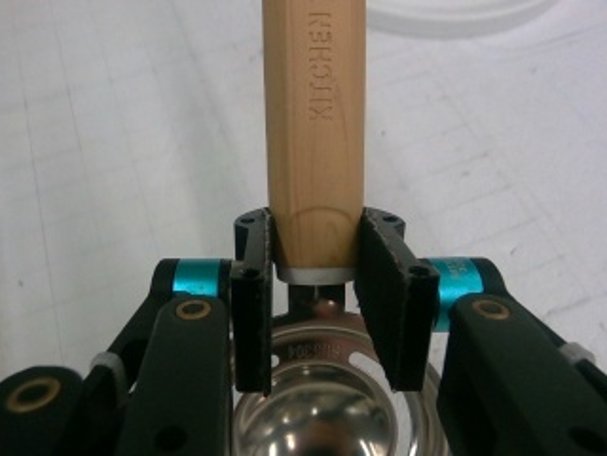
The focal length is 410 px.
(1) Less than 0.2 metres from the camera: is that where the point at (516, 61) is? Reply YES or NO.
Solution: NO
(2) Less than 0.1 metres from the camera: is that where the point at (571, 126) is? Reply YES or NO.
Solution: NO
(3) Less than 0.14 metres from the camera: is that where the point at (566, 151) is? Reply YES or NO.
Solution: NO
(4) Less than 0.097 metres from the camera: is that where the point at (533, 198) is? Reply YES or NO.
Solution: NO
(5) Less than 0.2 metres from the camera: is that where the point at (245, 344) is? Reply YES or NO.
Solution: YES
